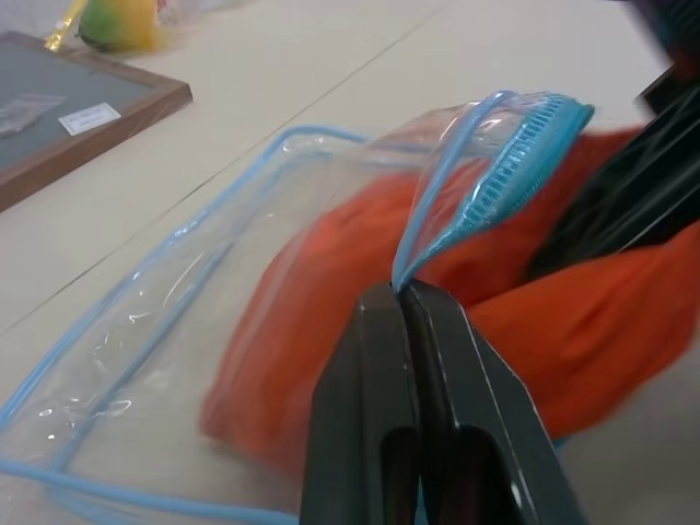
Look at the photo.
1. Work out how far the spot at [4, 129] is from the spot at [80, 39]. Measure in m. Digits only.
0.179
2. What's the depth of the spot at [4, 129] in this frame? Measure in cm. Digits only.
35.9
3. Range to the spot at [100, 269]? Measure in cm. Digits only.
25.8
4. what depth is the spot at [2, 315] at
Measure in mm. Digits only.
237
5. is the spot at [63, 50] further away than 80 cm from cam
No.
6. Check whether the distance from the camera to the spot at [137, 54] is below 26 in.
Yes.
